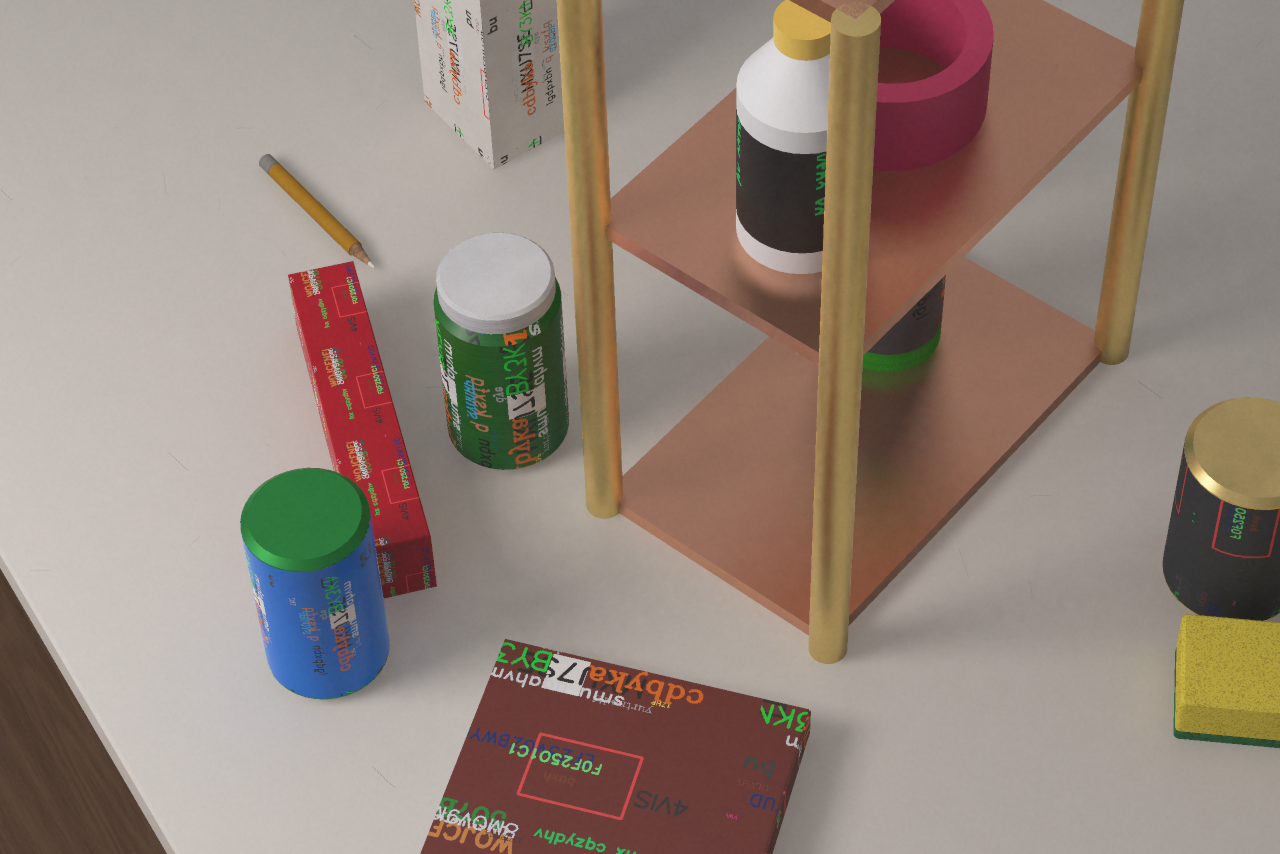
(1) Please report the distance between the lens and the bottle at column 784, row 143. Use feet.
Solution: 4.6
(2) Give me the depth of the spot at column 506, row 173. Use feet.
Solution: 6.1
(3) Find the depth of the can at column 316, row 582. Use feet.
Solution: 5.0
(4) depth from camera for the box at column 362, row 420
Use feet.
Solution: 5.5
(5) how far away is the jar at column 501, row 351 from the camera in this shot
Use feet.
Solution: 5.3
